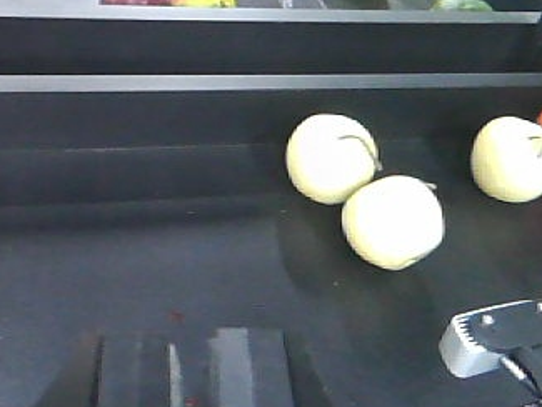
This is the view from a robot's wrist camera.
Prompt: please estimate depth for the spot at (37,241)
Options: 54.5 inches | 13.2 inches | 26.8 inches
Response: 26.8 inches

Prompt: how far apart the spot at (150,362) and the spot at (37,241)
Options: 12.3 inches | 23.8 inches
Response: 23.8 inches

Prompt: I want to know how far the spot at (286,80) is from the camera.
Options: 21.2 inches | 31.9 inches | 48.0 inches | 72.4 inches
Response: 31.9 inches

Prompt: What's the range from the camera to the spot at (150,362)?
Options: 8.5 inches | 4.1 inches
Response: 4.1 inches

Prompt: Identify the one closer to the camera: the spot at (324,284) or the spot at (104,62).
Options: the spot at (324,284) | the spot at (104,62)
Response: the spot at (324,284)

Prompt: need distance the spot at (104,62) to the spot at (324,284)
Options: 6.6 inches | 13.1 inches | 4.7 inches | 9.3 inches
Response: 13.1 inches

